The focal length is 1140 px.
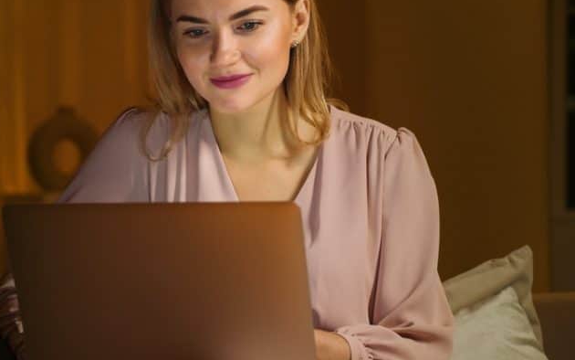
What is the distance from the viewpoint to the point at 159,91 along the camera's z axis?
5.56ft

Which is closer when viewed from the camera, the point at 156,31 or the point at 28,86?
the point at 156,31

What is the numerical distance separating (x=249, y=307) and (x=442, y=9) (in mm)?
3369

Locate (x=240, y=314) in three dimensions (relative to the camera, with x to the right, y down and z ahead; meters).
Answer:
(-0.05, 0.15, 1.23)

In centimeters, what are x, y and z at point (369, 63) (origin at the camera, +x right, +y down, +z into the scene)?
(33, -47, 463)

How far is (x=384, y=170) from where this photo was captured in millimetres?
1657

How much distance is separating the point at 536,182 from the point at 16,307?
313 cm

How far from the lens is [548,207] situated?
437 cm

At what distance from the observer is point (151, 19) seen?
5.40 feet

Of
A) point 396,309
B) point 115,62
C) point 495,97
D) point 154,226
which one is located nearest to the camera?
point 154,226

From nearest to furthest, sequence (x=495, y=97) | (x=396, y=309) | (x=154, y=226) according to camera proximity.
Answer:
(x=154, y=226) < (x=396, y=309) < (x=495, y=97)

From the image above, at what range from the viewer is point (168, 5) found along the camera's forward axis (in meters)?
1.60

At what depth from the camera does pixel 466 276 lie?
1.97 metres

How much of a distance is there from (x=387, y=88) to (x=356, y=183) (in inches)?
118

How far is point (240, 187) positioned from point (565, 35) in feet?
15.4

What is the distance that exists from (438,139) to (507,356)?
2645 mm

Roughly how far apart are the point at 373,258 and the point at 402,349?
0.54 feet

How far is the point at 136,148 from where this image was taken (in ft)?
5.49

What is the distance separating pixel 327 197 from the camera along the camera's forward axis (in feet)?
5.34

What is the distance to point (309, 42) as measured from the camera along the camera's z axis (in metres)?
1.70

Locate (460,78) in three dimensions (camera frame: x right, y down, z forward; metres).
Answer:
(0.67, -0.39, 4.42)

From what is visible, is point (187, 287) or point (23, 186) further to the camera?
point (23, 186)

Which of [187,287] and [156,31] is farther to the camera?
[156,31]
